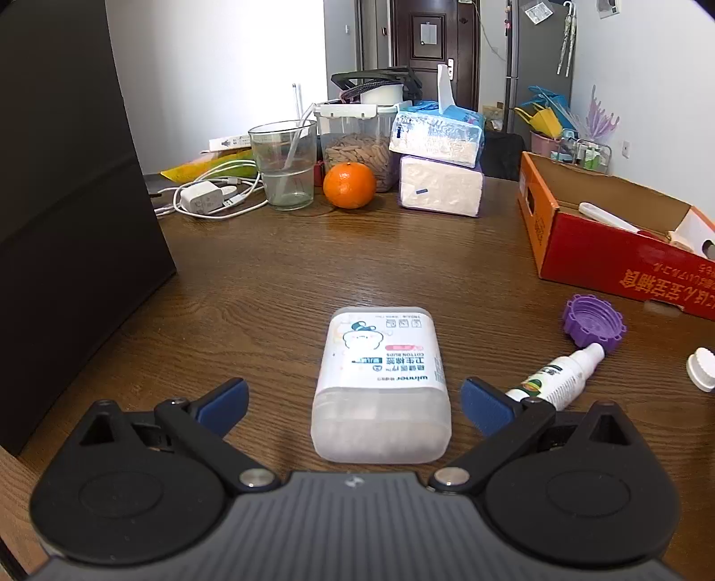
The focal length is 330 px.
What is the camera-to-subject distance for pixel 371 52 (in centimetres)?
301.1

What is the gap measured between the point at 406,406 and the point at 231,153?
500mm

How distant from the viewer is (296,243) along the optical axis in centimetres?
33.5

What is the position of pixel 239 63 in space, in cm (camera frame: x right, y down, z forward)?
(-96.8, -195.5, 215.8)

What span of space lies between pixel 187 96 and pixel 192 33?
25.45 inches

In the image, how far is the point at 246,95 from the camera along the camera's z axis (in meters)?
2.338

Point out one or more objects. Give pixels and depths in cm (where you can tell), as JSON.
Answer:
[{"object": "translucent cotton-swab box", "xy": [380, 385], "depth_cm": 14.6}, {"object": "bottle", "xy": [559, 378], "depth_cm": 15.6}, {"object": "nut container", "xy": [358, 143], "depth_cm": 39.8}, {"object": "dark cabinet", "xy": [67, 201]}, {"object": "glass", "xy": [284, 166]}, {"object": "charger", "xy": [203, 197], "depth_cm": 39.5}]

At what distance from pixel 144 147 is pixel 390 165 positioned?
12.604 ft

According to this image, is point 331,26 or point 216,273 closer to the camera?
point 216,273

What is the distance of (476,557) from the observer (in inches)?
1.47

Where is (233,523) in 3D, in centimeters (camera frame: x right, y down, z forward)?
(-2.1, 3.8, 4.4)

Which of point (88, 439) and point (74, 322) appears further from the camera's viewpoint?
point (74, 322)

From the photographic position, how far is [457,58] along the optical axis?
10.774 ft

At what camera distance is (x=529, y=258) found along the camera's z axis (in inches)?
11.83

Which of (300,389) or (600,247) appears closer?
(300,389)

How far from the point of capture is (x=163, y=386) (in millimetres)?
195

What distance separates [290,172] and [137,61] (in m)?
3.742

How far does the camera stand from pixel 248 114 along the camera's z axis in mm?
2447
